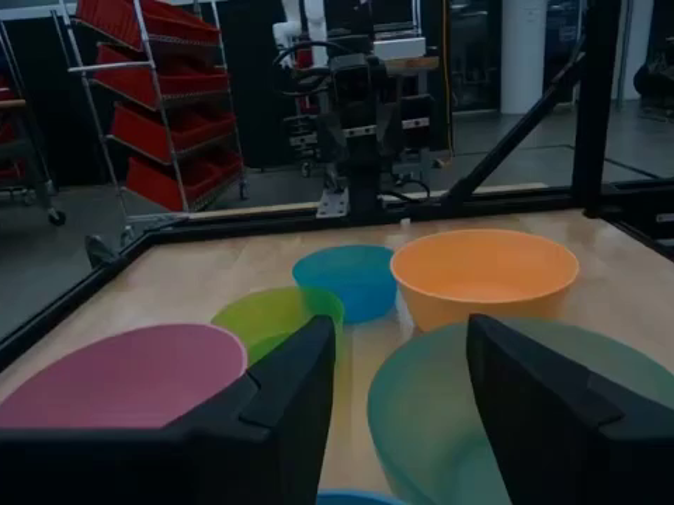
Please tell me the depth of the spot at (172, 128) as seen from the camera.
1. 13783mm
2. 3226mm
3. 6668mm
2
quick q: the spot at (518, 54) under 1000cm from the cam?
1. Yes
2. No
1
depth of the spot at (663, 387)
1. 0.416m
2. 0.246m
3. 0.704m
2
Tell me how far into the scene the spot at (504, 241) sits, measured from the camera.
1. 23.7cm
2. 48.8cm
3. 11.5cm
2
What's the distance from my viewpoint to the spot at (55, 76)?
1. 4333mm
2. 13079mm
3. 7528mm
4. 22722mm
1
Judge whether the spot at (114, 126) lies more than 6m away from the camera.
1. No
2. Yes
1
